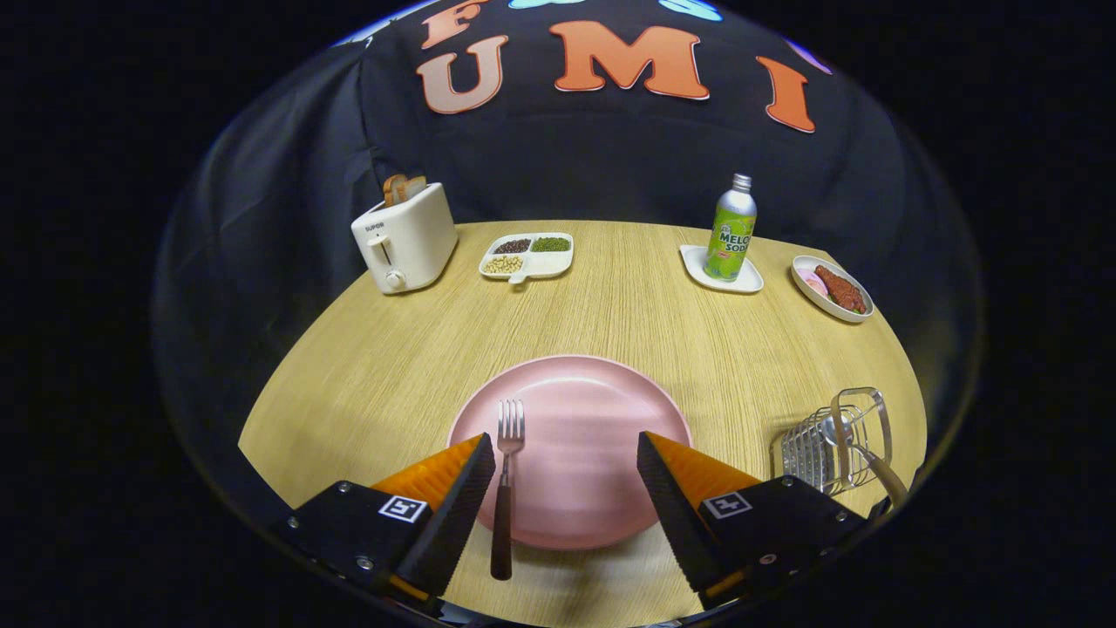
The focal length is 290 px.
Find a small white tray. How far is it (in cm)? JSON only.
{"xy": [544, 264], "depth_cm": 44.9}
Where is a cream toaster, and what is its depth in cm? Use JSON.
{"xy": [404, 234], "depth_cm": 35.7}
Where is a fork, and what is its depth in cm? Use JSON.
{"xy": [509, 417], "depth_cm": 24.6}
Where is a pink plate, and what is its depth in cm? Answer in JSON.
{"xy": [595, 402], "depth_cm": 25.6}
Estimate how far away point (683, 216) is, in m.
0.615
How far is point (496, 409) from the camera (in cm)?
25.1
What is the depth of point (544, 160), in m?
0.591
